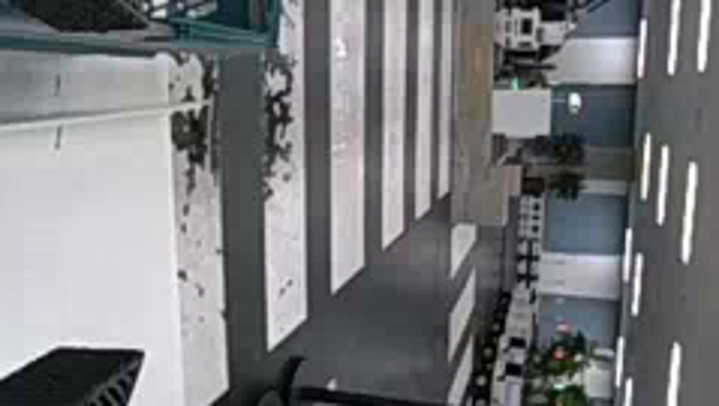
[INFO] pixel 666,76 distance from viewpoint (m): 10.0
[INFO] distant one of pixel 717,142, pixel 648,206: pixel 648,206
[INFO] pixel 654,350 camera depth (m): 9.6
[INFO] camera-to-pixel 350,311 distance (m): 3.7
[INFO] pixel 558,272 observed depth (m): 13.9
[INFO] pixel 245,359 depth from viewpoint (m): 2.4
